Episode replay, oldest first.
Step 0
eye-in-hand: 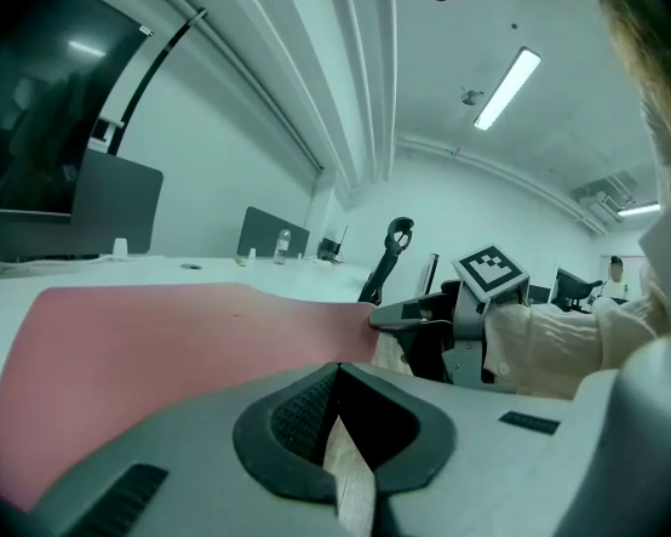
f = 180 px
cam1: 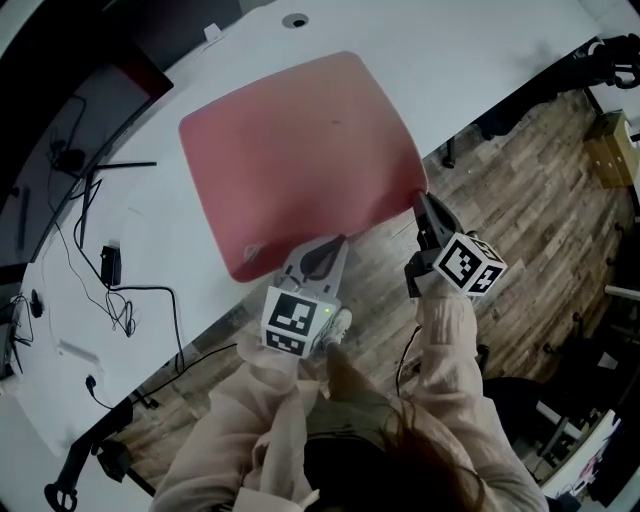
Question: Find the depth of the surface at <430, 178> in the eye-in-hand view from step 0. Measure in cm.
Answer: 262.0 centimetres

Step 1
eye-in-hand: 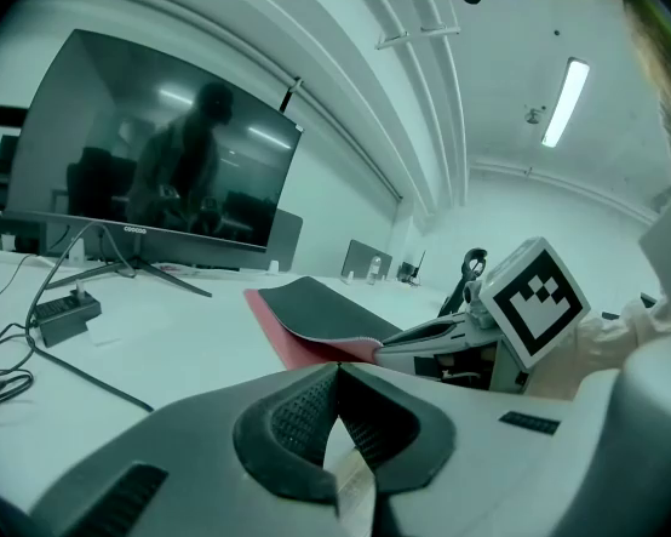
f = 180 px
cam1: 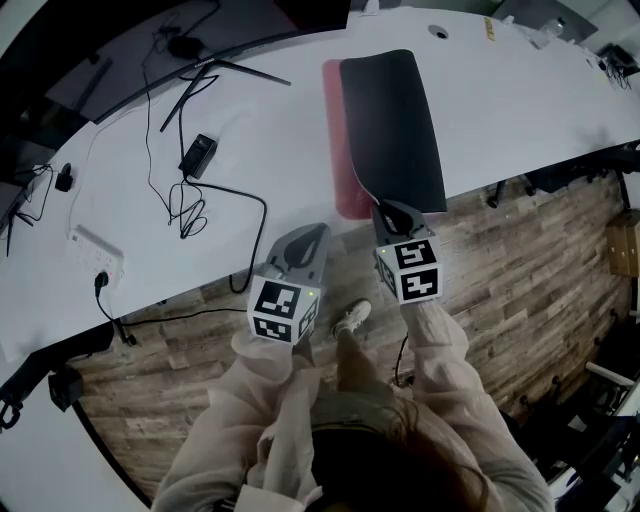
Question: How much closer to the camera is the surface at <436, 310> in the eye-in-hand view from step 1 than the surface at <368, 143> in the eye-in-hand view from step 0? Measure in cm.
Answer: 71.3 centimetres

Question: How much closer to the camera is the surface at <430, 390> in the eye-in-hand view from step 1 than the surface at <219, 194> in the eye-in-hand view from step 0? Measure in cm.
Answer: 82.1 centimetres

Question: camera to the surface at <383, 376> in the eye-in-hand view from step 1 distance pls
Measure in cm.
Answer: 8.4 centimetres

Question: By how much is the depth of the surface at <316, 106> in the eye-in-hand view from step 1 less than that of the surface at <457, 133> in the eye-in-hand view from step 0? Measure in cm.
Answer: 130.4 centimetres

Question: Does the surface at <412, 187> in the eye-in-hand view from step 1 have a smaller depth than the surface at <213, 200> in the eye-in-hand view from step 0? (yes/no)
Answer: no

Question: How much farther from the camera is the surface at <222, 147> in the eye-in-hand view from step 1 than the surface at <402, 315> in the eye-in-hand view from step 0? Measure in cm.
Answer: 11.6 centimetres

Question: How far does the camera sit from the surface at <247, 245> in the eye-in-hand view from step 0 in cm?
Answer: 84.4 centimetres

